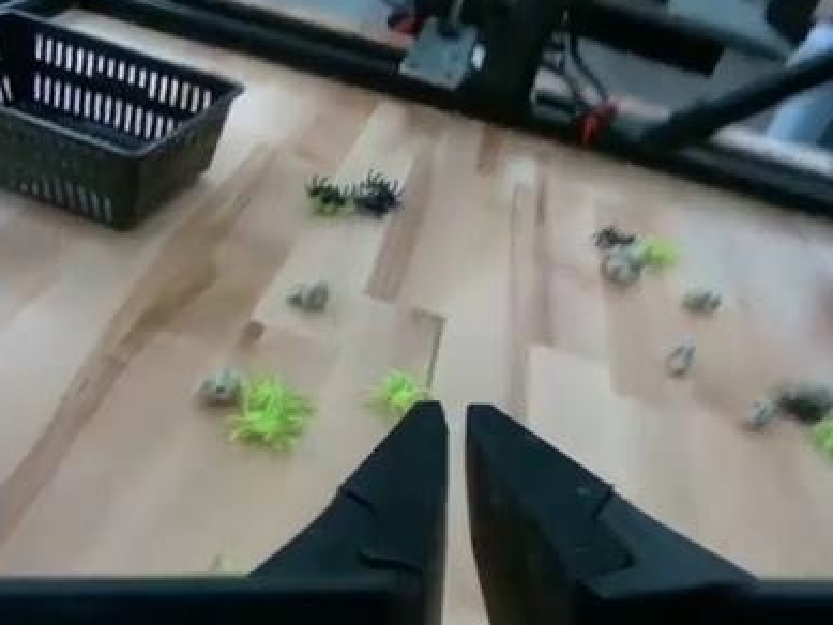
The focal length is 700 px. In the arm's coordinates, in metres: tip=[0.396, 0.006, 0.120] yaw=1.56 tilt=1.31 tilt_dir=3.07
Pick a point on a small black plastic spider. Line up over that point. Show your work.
Small black plastic spider: at (375, 191)
Going straight down, the gripper lands: below the image
Offset right in the image ≈ 0.003 m
Offset up in the image ≈ 0.319 m
Image right, in the arm's axes = (cos(yaw), sin(yaw)) = (cos(1.56), sin(1.56)) = (0.011, 1.000)
Image up, in the arm's axes = (-sin(yaw), cos(yaw)) = (-1.000, 0.011)
Move = offset right * image right + offset up * image up = 0.003 * (0.011, 1.000) + 0.319 * (-1.000, 0.011) = (-0.319, 0.007) m
Target = tip + move = (0.396, 0.006) + (-0.319, 0.007) = (0.077, 0.013) m
Length of the move = sqrt((-0.319)^2 + 0.007^2) = 0.319 m
Lined up before moving (within 0.02 m)? 0.319 >= 0.02, so no
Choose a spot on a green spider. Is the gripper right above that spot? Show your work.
Green spider: at (403, 384)
Going straight down, the gripper lands: below the image
Offset right in the image ≈ 0.020 m
Offset up in the image ≈ 0.150 m
Image right, in the arm's axes = (cos(yaw), sin(yaw)) = (cos(1.56), sin(1.56)) = (0.011, 1.000)
Image up, in the arm's axes = (-sin(yaw), cos(yaw)) = (-1.000, 0.011)
Move = offset right * image right + offset up * image up = 0.020 * (0.011, 1.000) + 0.150 * (-1.000, 0.011) = (-0.150, 0.022) m
Target = tip + move = (0.396, 0.006) + (-0.150, 0.022) = (0.246, 0.028) m
Length of the move = sqrt((-0.150)^2 + 0.022^2) = 0.152 m
Lined up (within 0.02 m)? 0.152 >= 0.02, so no
